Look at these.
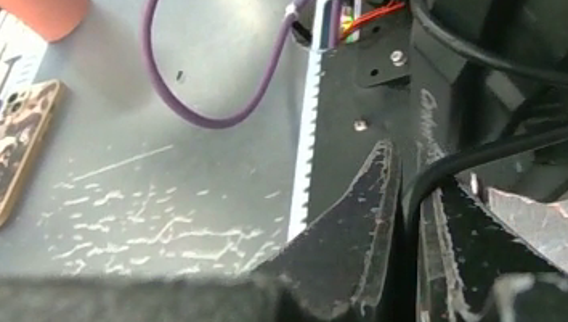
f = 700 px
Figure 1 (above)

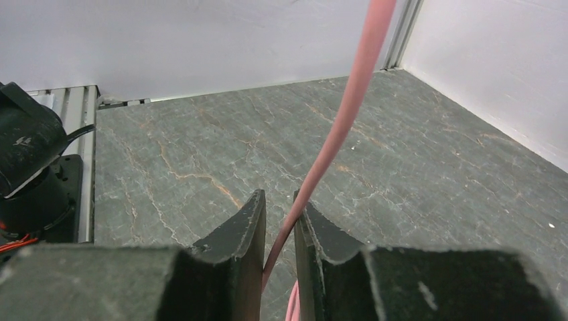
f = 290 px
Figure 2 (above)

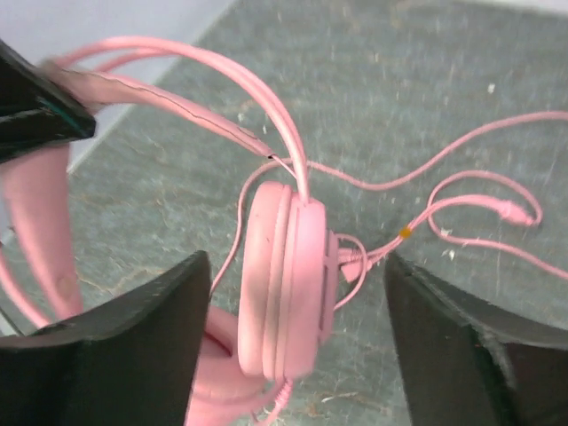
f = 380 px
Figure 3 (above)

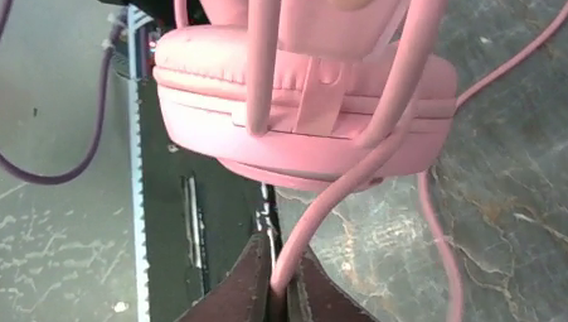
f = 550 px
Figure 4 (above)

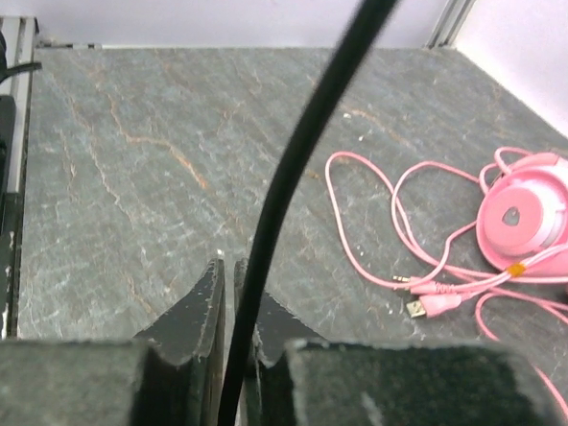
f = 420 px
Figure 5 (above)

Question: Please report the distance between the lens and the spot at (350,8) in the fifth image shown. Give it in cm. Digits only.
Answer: 73.5

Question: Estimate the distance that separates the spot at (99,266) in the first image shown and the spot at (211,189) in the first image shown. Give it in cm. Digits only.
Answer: 10.0

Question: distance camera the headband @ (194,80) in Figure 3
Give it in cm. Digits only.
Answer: 60.8

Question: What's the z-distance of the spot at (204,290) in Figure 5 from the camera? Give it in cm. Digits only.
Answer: 10.7

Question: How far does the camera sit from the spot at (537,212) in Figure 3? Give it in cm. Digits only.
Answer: 36.8

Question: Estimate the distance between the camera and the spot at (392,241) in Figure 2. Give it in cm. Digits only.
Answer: 35.0

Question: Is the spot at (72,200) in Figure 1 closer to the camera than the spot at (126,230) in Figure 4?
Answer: No.

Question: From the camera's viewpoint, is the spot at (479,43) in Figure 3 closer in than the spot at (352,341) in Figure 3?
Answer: No.

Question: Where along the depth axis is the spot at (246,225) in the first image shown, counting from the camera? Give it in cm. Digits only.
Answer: 48.2

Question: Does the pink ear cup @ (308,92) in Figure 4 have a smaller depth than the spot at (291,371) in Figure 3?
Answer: Yes.

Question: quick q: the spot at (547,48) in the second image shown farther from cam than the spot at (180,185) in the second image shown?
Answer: Yes.

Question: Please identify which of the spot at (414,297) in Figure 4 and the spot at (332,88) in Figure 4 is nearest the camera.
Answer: spot at (332,88) in Figure 4

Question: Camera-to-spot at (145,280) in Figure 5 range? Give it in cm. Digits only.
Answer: 32.1

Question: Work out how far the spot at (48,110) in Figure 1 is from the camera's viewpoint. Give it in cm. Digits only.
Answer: 68.4

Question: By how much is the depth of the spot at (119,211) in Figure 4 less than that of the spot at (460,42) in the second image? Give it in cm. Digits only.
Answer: 17.6

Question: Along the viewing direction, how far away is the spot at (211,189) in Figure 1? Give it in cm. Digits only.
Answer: 52.0

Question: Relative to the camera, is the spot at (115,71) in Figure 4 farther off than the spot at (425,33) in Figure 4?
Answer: Yes.

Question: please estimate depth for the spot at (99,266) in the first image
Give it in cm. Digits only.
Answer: 54.6

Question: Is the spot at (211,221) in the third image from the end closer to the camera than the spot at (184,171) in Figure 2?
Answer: No.

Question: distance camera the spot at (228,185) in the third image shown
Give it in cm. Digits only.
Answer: 49.0

